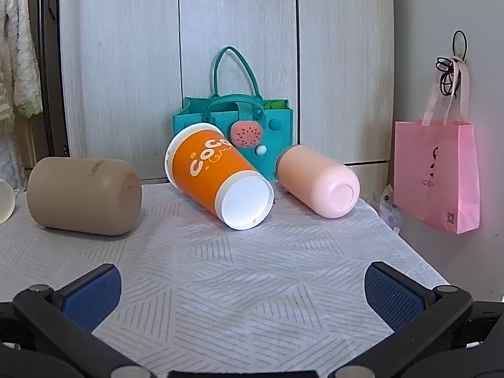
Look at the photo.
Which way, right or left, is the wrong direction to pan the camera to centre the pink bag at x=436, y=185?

left

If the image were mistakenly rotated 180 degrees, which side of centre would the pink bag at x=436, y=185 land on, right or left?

left

